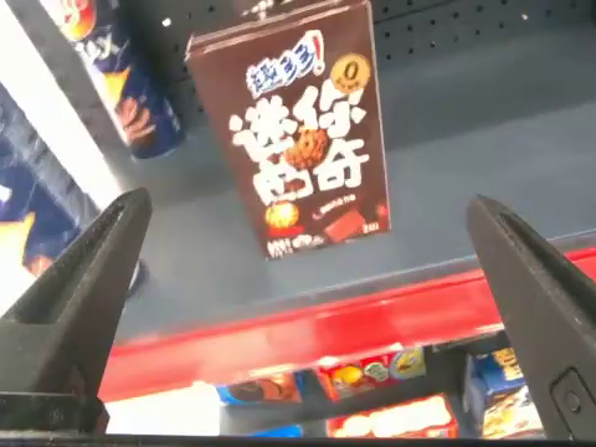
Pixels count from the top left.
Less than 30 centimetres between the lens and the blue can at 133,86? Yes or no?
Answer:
no
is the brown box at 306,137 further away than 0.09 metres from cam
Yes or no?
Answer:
yes
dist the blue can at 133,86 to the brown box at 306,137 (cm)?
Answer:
roughly 26.3 centimetres
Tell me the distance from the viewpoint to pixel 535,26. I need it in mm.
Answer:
roughly 450 millimetres
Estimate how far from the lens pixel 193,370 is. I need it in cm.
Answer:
roughly 26.6 centimetres
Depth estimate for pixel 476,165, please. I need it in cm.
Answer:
roughly 31.6 centimetres
